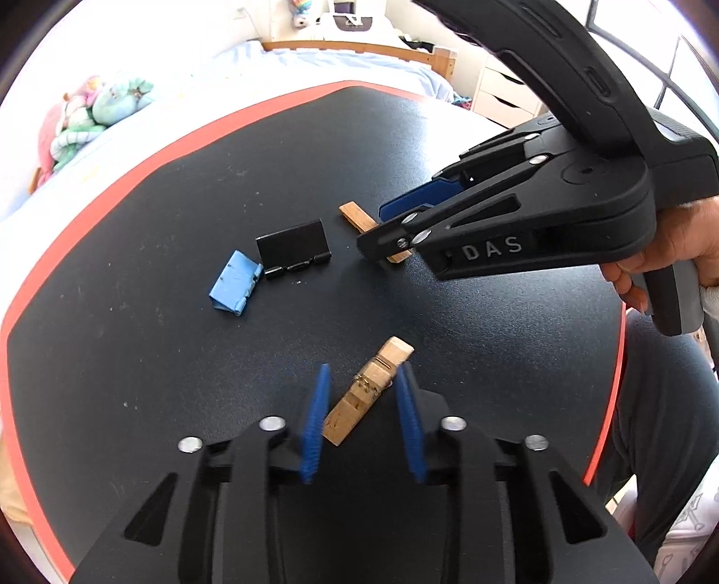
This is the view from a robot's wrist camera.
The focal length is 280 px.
[request] I'm trying to tell which is farther from the camera, the surface at (x=140, y=206) or the surface at (x=321, y=465).
[reply] surface at (x=140, y=206)
[request] Tell me which of the surface at (x=262, y=300) and the surface at (x=480, y=193) is more distant from the lens.
[reply] surface at (x=262, y=300)
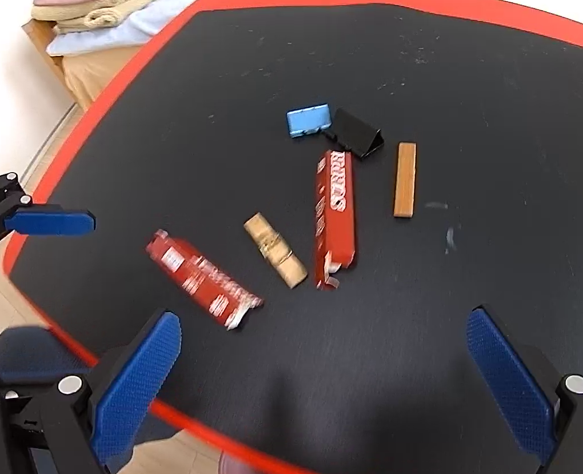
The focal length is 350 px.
[request] I'm trying to tell which is farther from the camera, the surface at (x=228, y=282) or the surface at (x=103, y=164).
[reply] surface at (x=103, y=164)
[request] Tell me which of the surface at (x=343, y=237) and the surface at (x=428, y=382) is more distant from the lens.
[reply] surface at (x=343, y=237)
